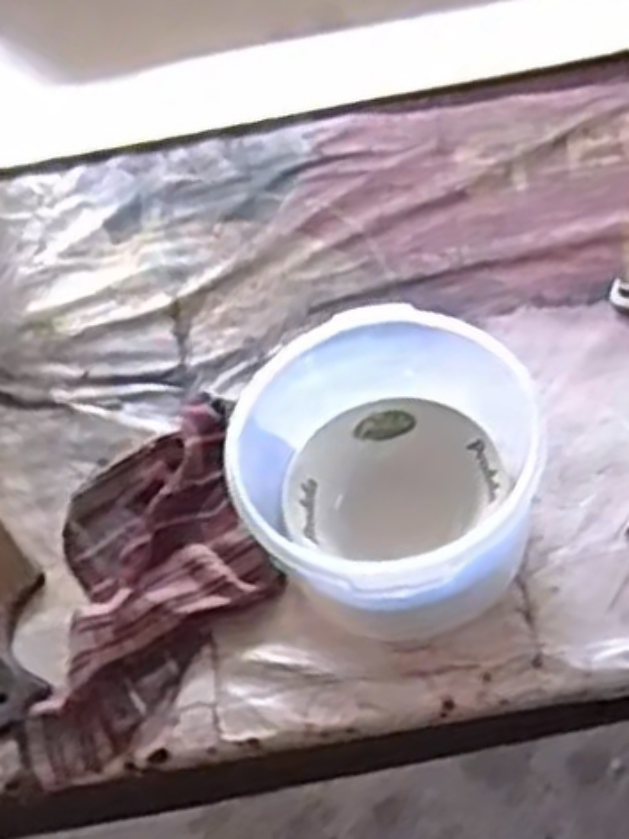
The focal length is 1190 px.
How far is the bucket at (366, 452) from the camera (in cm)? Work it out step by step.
Edges: (384, 303), (384, 640)
Actual span ≈ 24.3 cm
Apparent span = 640 - 303 = 337 px
Distance = focal length × actual span / apparent span = 1190 × 24.3 / 337 = 85.8 cm
